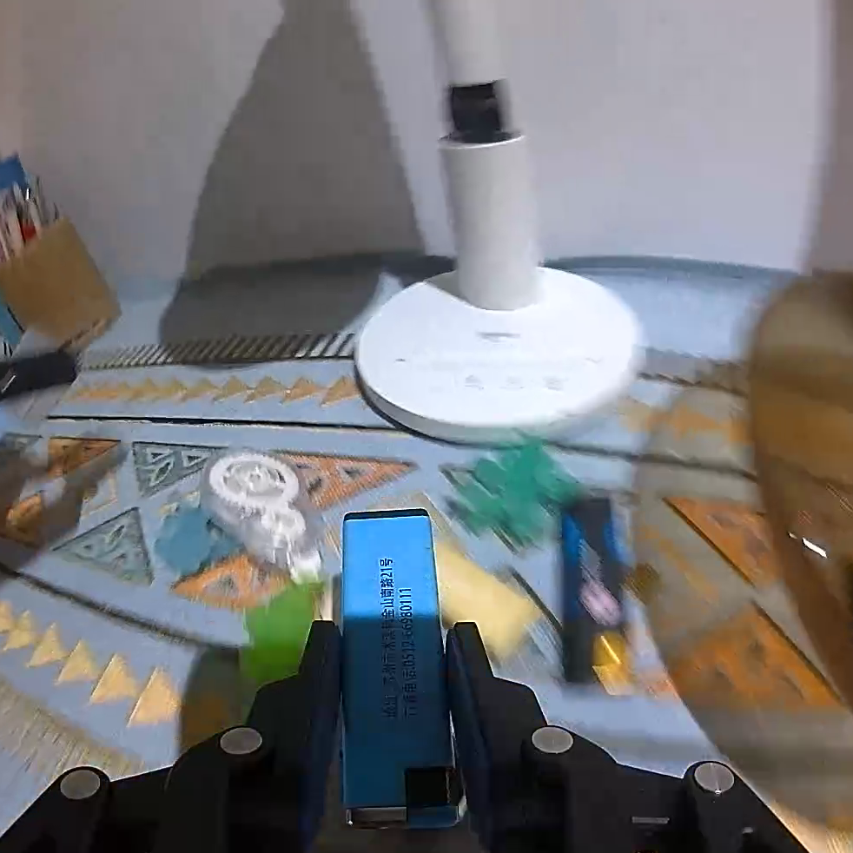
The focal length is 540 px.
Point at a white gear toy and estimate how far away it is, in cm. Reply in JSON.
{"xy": [265, 507], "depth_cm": 22.2}
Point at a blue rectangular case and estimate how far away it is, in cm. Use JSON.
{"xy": [393, 651], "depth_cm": 10.8}
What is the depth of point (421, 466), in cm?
24.9
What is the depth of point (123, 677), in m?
0.205
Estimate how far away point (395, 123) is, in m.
0.289
